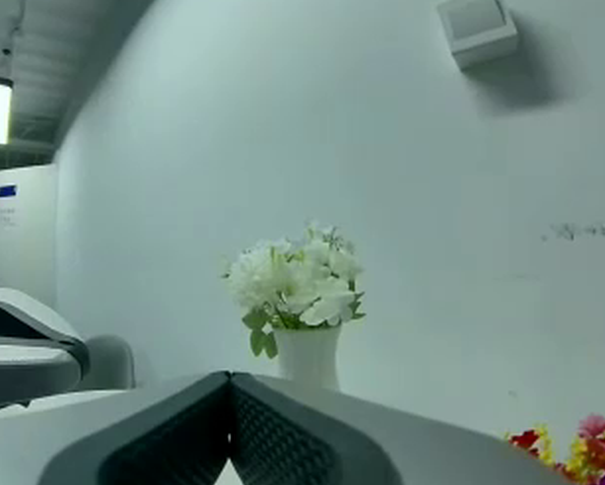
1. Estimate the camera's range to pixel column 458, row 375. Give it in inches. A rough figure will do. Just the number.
14
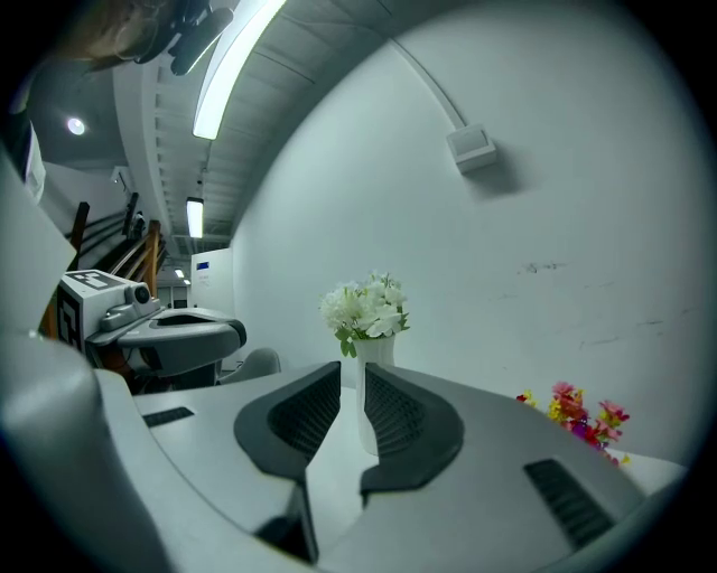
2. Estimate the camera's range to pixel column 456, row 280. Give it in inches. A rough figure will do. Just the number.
13
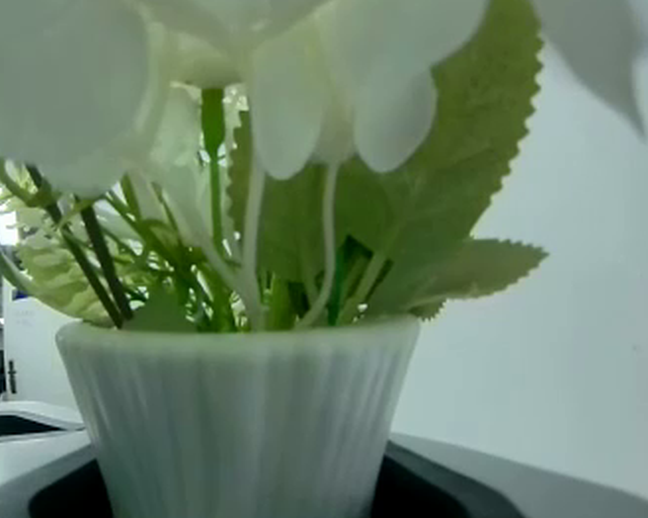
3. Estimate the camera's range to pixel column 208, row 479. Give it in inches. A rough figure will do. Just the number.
2
